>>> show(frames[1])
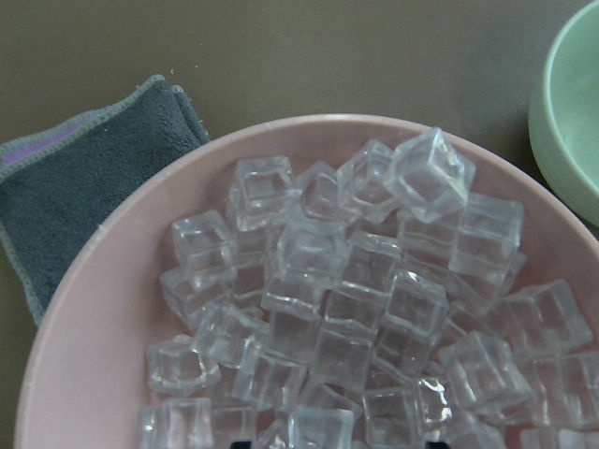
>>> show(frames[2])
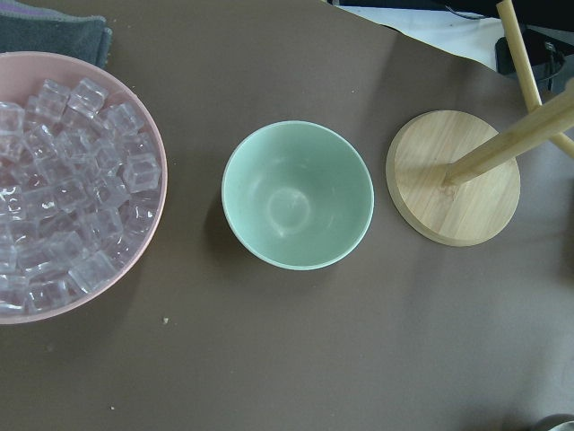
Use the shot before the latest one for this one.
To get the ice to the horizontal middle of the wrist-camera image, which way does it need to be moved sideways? Left.
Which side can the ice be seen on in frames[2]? Left.
